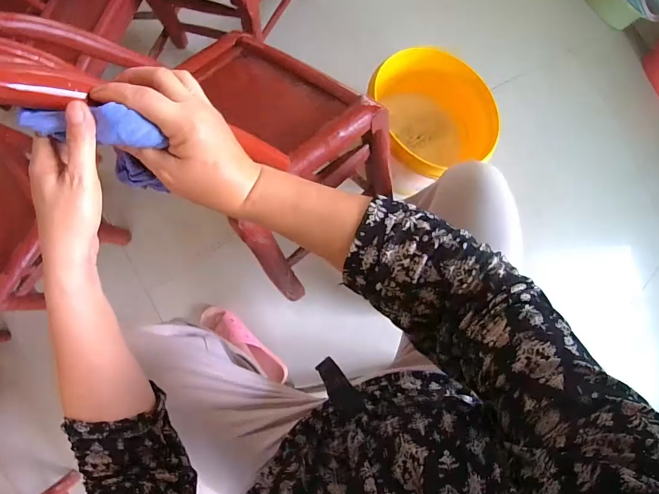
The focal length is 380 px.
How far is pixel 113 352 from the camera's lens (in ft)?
0.82

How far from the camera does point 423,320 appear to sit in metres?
0.29

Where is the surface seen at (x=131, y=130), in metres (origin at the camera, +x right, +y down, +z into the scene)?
(-0.131, -0.084, 0.223)

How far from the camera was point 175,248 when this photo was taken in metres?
0.86

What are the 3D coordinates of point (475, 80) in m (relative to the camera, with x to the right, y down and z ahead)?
(0.306, -0.327, 0.657)

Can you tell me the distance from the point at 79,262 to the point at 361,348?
71.1cm

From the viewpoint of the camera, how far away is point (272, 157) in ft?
1.36

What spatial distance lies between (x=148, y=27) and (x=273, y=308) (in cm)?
82.8

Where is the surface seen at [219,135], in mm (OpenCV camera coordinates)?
(-79, -85, 264)

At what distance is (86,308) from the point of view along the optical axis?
0.23 meters

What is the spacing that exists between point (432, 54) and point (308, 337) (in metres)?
0.67

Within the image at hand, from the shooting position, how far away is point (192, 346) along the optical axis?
0.46 meters

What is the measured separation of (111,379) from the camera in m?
0.24

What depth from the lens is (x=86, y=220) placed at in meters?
0.22

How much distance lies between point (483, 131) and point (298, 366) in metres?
0.68

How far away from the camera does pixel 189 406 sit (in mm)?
368
